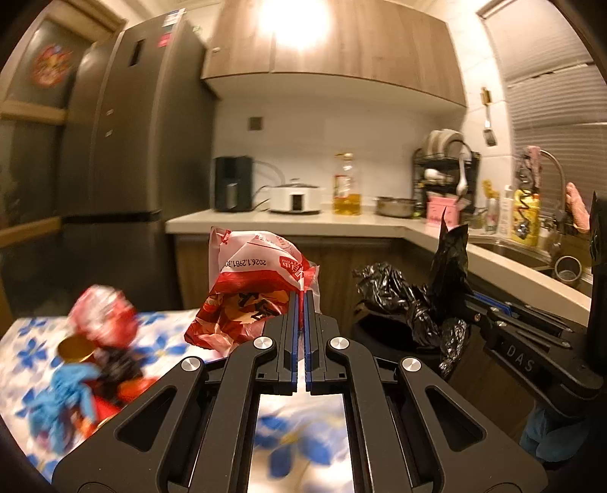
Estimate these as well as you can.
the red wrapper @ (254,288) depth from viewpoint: 5.0 inches
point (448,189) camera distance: 40.3 inches
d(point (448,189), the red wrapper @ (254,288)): 48.9 inches
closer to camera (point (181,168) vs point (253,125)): point (181,168)
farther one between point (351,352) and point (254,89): point (254,89)
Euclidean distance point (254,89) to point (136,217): 37.8 inches
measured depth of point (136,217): 28.0 inches
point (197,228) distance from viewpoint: 33.2 inches
